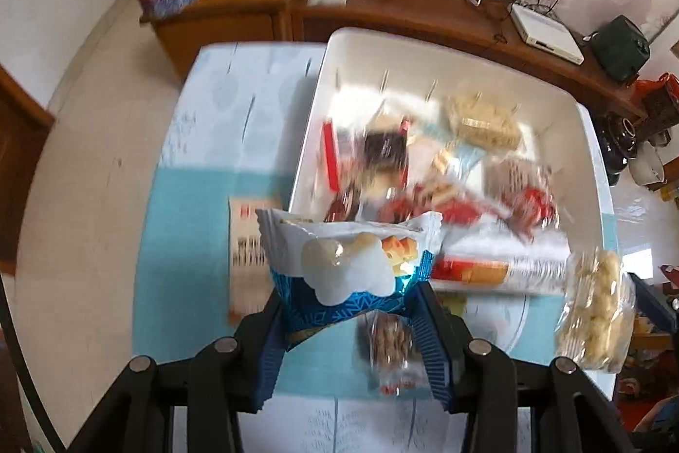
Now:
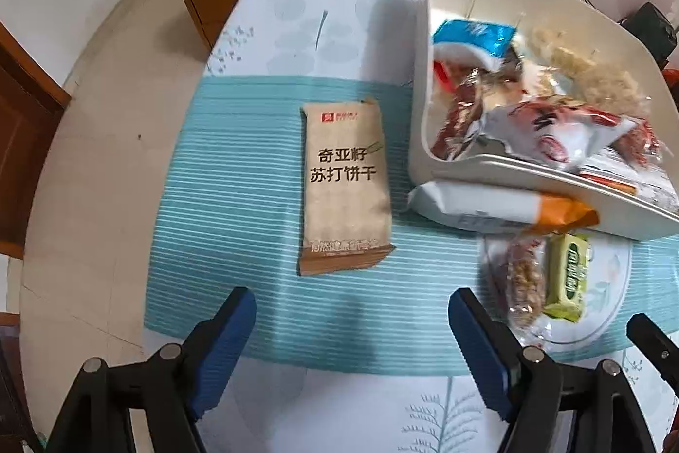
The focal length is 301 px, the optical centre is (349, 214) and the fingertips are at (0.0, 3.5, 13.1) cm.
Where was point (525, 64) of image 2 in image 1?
[413, 151]
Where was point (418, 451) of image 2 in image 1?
[319, 451]
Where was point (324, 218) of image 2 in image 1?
[241, 292]
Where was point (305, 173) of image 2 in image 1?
[229, 257]
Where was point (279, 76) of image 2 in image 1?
[213, 168]
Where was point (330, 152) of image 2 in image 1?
[245, 241]
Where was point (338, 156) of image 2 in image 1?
[250, 245]
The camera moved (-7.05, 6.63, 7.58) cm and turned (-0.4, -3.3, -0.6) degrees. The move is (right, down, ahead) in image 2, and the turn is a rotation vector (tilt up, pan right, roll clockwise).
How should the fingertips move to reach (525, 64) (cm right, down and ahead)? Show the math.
Same point in image 1: (413, 151)
Lens distortion: too large to triangulate
Depth by eye ≈ 21.4 cm
Right of the camera ≈ 16.0 cm
Down from the camera ≈ -13.6 cm
Offset = (right, down, depth) - fingertips = (16.0, -13.6, 21.4) - (0.0, 3.5, 13.1) = (16.0, -17.1, 8.3) cm
Between the fingers? no
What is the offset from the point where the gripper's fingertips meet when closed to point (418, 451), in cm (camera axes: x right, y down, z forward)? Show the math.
Same point in image 1: (319, 451)
Lens distortion: too large to triangulate
Depth by eye ≈ 16.4 cm
Right of the camera ≈ 5.1 cm
Down from the camera ≈ 17.3 cm
Offset = (right, down, depth) - fingertips = (5.1, 17.3, 16.4) - (0.0, 3.5, 13.1) = (5.1, 13.8, 3.3) cm
Between the fingers? no
